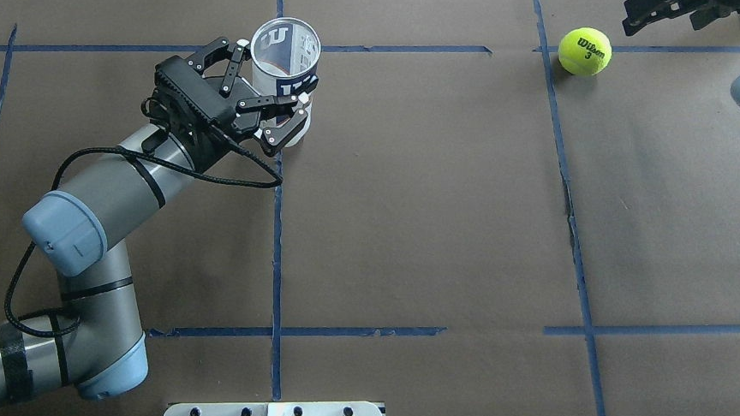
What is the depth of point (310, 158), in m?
0.836
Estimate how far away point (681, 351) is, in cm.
75.5
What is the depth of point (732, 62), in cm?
89.5
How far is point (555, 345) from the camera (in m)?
0.754
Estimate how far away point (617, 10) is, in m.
0.927
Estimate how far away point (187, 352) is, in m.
0.747
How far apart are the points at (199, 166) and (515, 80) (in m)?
0.522
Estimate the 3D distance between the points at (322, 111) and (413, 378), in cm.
36.9
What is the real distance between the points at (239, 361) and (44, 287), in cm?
26.8
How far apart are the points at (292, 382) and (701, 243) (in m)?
0.571
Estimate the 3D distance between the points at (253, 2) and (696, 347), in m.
0.760
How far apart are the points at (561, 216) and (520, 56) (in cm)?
24.3
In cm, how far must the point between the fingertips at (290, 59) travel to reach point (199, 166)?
17.6
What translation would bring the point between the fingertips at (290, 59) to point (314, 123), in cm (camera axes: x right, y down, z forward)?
3.4, 7.5, 16.5
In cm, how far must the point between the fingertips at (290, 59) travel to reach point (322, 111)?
18.6
